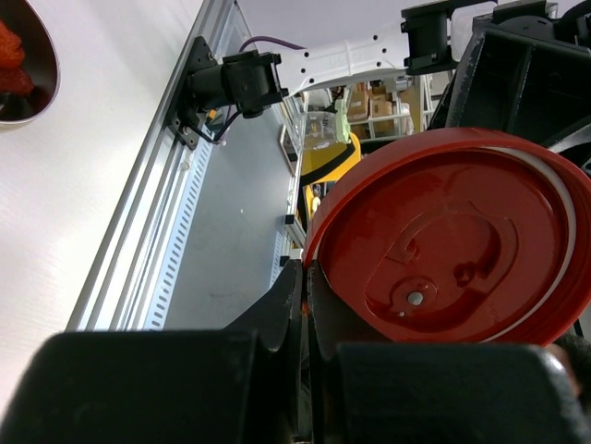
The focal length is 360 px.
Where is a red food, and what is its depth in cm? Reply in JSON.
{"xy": [15, 80], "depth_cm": 27.4}
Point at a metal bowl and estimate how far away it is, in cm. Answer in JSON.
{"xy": [40, 45], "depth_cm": 28.2}
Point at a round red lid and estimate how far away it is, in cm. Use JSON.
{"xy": [452, 238], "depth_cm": 14.6}
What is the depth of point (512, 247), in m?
0.146
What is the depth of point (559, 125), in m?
0.153
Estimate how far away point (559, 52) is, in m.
0.152
